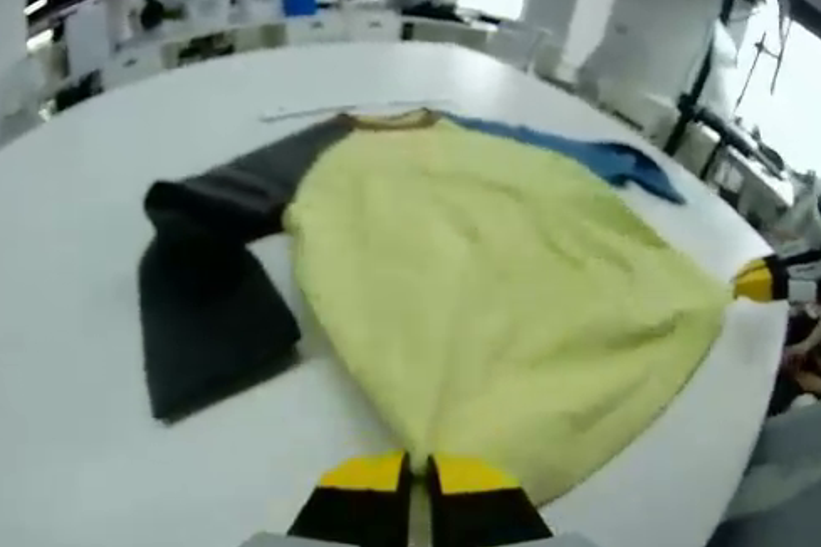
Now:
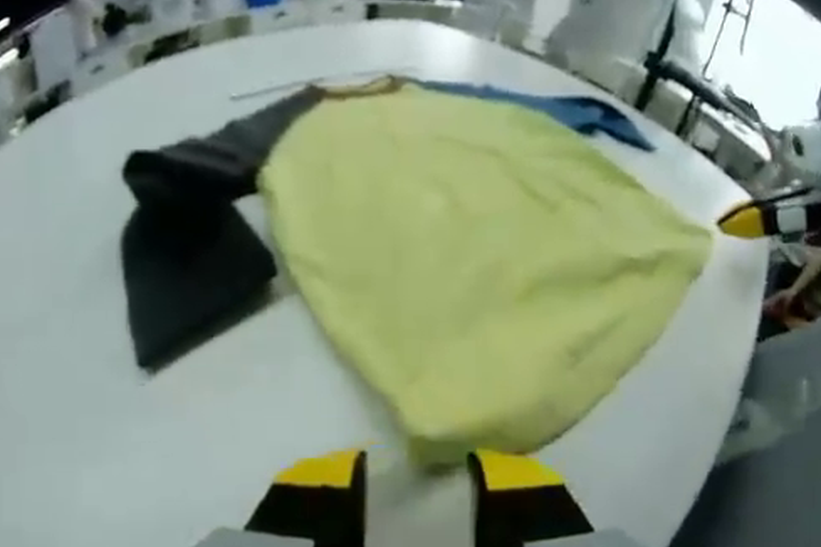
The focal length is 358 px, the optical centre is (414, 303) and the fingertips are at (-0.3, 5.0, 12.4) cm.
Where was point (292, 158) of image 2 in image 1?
[321, 194]
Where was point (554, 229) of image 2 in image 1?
[576, 285]
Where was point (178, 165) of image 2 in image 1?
[201, 198]
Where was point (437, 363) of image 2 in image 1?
[455, 414]
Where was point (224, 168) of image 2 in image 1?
[248, 204]
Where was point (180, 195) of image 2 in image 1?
[202, 231]
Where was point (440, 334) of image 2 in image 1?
[460, 386]
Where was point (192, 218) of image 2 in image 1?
[213, 257]
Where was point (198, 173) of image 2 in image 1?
[222, 208]
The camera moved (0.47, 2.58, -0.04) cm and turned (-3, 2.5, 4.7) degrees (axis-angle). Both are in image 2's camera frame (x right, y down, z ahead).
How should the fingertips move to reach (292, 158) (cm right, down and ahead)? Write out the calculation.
In image 1: (321, 194)
Lens distortion: too large to triangulate
Depth by eye ≈ 25.4 cm
Right of the camera ≈ -9.6 cm
Down from the camera ≈ -11.4 cm
From the fingertips = (right, down, depth) - fingertips = (-9.6, -11.4, 25.4) - (-0.3, 5.0, 12.4) = (-9.3, -16.4, 13.0) cm
Between the fingers? no
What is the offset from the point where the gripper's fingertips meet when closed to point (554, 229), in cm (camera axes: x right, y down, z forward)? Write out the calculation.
In image 1: (576, 285)
Lens distortion: too large to triangulate
Depth by eye ≈ 23.5 cm
Right of the camera ≈ 9.9 cm
Down from the camera ≈ -5.3 cm
From the fingertips = (right, down, depth) - fingertips = (9.9, -5.3, 23.5) - (-0.3, 5.0, 12.4) = (10.2, -10.3, 11.1) cm
Between the fingers? no
